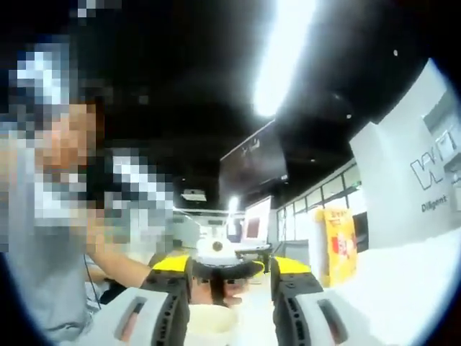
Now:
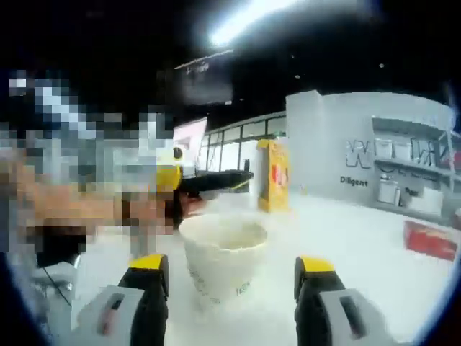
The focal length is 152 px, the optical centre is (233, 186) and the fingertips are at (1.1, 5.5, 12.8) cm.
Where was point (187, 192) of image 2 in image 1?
[226, 279]
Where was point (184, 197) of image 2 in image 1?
[226, 283]
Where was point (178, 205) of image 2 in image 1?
[221, 289]
